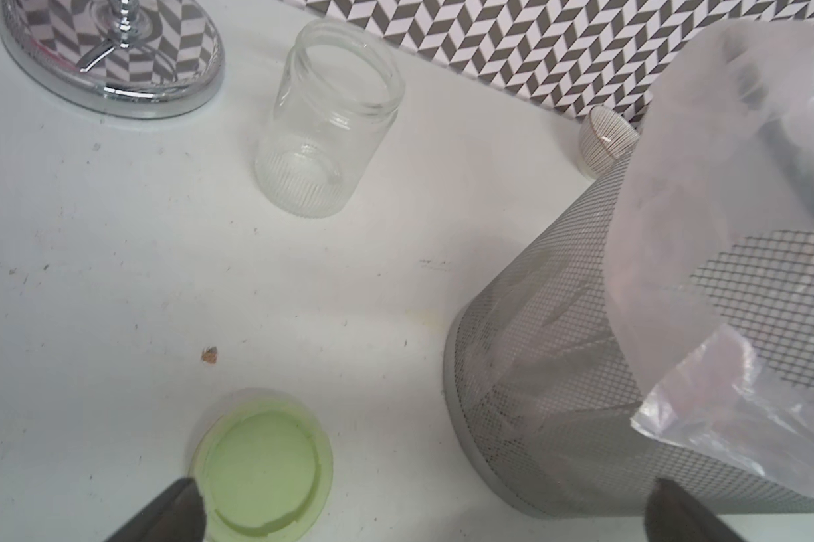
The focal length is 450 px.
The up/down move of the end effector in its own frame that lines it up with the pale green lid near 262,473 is 151 mm down.
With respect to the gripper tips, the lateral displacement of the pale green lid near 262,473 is 80 mm to the left.
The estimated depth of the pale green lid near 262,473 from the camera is 266 mm.
